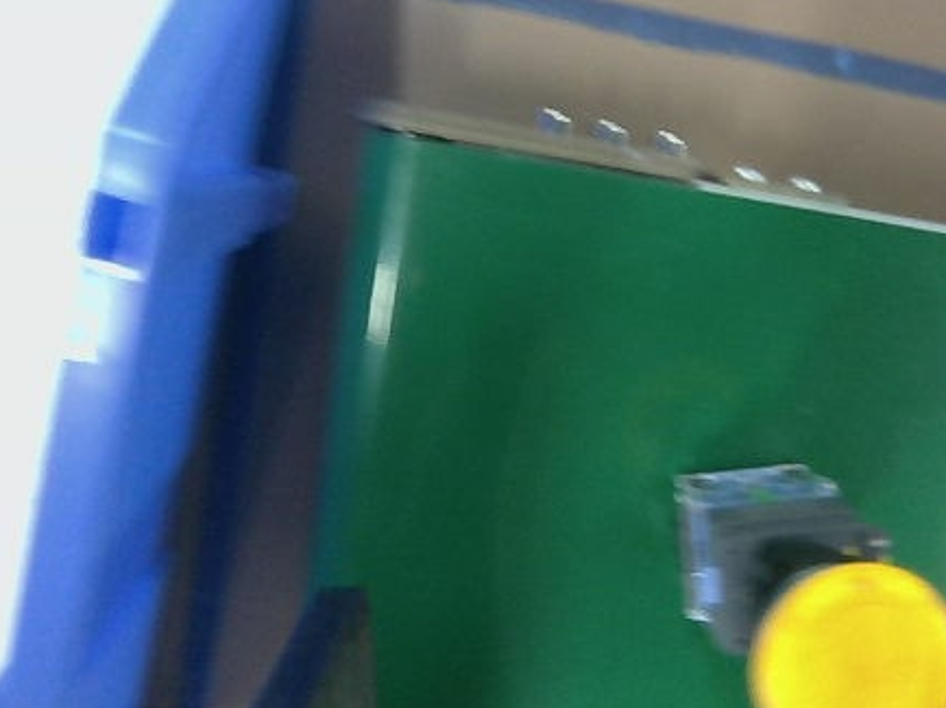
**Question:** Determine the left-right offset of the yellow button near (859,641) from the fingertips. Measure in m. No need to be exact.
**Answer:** 0.03 meters right

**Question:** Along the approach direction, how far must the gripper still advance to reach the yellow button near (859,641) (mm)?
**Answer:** ~9 millimeters

